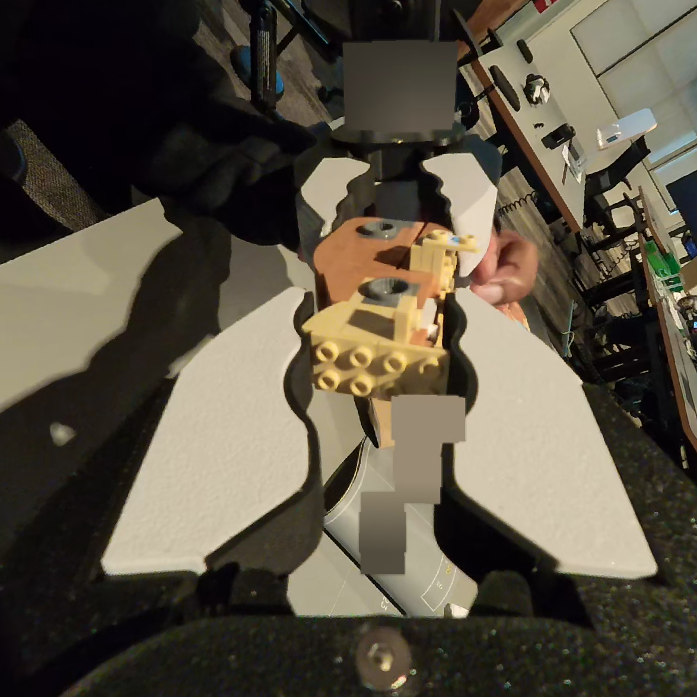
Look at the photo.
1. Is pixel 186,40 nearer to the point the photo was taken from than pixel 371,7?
No
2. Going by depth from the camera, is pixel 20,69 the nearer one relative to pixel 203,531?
No
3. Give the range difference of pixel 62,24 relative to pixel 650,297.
That's about -274.9 centimetres.
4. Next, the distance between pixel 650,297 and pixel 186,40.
The distance is about 345.0 centimetres.
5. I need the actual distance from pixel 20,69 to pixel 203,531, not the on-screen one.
About 39.3 centimetres apart.
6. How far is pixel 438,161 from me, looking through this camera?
I'd say 22.8 centimetres.
